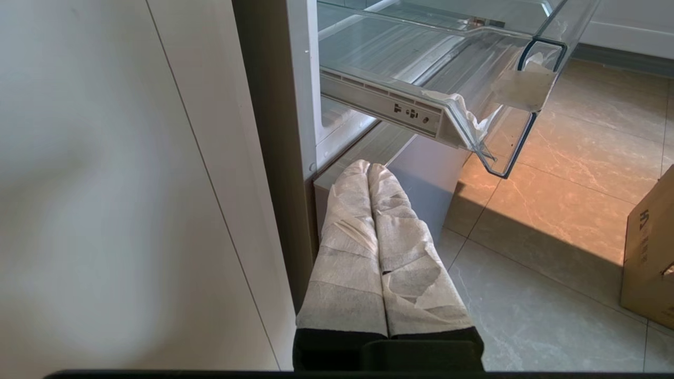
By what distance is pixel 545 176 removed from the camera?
156.8 cm

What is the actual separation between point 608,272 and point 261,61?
1.47 m

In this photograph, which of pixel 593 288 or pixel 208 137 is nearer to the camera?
pixel 208 137

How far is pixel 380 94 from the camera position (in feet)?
1.24

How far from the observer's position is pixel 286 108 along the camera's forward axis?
33.9 cm

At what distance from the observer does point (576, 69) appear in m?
2.20

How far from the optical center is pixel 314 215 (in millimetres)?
455

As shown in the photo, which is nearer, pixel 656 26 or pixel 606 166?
pixel 656 26

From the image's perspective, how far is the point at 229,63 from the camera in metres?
0.27

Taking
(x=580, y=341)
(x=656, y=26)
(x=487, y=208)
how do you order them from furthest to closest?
(x=487, y=208)
(x=580, y=341)
(x=656, y=26)

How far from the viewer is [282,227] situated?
478 mm

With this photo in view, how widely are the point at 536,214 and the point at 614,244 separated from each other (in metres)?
0.29

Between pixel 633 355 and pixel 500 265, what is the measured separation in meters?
0.44

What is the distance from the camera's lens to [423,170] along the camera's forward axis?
617 mm

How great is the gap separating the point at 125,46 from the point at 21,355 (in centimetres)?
24.3

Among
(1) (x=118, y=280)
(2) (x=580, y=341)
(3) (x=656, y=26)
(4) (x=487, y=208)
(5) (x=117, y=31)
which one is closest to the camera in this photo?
(5) (x=117, y=31)

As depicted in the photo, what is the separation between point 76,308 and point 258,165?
19.2 centimetres

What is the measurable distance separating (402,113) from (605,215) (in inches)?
58.64

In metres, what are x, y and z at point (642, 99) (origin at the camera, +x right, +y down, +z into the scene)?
(1.767, -0.544, 1.965)

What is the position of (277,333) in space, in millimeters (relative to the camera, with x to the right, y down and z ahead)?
(-100, 237, 578)

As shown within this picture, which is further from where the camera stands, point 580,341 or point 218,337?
point 580,341

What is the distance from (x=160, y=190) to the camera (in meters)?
0.26

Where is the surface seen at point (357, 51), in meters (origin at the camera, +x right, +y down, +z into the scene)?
(0.030, -0.203, 0.488)
